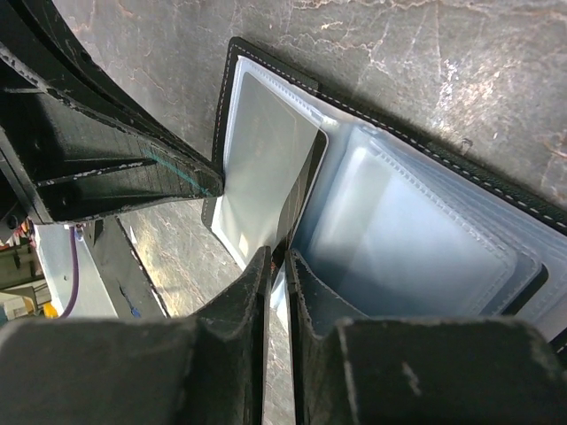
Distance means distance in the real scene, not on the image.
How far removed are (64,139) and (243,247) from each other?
9.3 centimetres

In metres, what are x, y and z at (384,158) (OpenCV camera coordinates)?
(0.031, -0.017, 0.106)

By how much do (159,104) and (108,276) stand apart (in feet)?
0.798

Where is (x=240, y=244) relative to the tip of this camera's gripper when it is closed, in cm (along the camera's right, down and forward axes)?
(-1.9, -0.2, 2.8)

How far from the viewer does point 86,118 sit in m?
0.142

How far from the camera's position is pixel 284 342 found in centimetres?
17.5

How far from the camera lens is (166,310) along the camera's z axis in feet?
0.949

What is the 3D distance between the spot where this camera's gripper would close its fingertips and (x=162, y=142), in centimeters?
7.2

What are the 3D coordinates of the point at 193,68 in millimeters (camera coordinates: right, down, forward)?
(-48, -80, 189)

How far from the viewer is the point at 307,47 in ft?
0.424

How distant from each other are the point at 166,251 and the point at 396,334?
0.826ft

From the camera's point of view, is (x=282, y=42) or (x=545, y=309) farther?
(x=282, y=42)

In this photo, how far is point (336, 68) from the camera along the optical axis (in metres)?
0.122

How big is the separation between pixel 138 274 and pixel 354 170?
268 millimetres

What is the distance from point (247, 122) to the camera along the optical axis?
151 mm

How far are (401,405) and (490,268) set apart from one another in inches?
2.90

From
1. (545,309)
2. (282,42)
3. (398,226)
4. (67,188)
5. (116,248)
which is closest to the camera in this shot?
(545,309)

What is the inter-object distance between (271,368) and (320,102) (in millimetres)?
142

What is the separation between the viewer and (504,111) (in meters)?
0.087

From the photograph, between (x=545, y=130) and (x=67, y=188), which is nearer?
(x=545, y=130)

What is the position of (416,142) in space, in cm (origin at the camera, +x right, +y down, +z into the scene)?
(4.0, -2.1, 10.3)

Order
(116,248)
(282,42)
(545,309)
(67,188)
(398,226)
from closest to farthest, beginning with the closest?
(545,309) → (398,226) → (282,42) → (67,188) → (116,248)

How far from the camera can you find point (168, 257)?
26.3 cm

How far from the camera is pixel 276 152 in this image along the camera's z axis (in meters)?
0.139

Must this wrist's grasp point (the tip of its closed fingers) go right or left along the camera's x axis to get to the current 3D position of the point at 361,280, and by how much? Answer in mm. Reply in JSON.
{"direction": "right", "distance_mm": 30}

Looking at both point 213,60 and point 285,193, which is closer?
point 285,193

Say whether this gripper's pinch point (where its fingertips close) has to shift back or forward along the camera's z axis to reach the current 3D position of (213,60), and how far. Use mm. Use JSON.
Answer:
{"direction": "forward", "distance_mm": 25}
